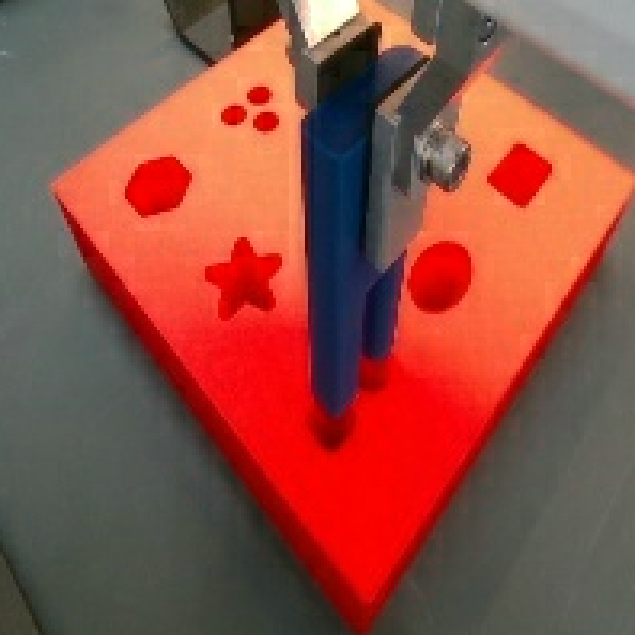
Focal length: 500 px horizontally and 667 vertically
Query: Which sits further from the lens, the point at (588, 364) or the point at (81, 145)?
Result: The point at (81, 145).
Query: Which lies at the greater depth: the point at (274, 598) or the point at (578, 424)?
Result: The point at (578, 424).
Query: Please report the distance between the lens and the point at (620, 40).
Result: 2.3 inches.
